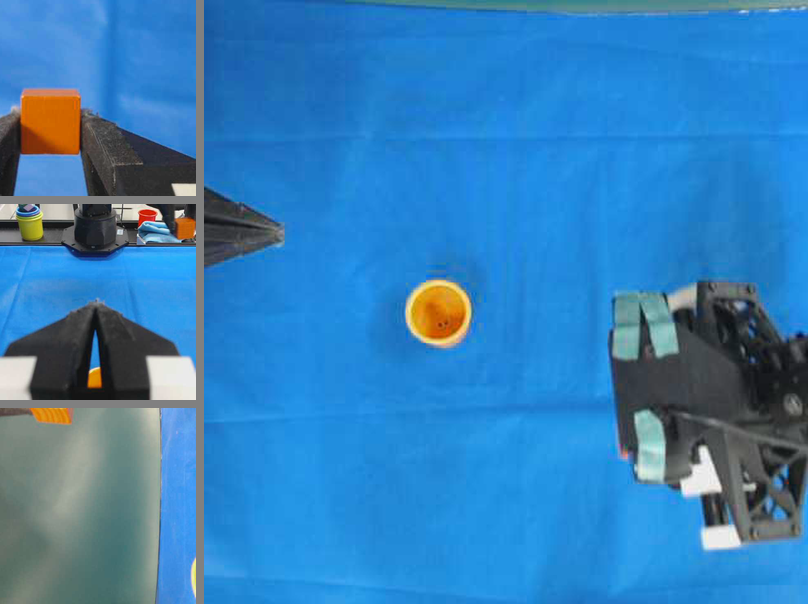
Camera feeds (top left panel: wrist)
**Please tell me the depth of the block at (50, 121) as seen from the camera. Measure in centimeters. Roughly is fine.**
15cm

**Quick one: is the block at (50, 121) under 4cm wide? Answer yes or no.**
yes

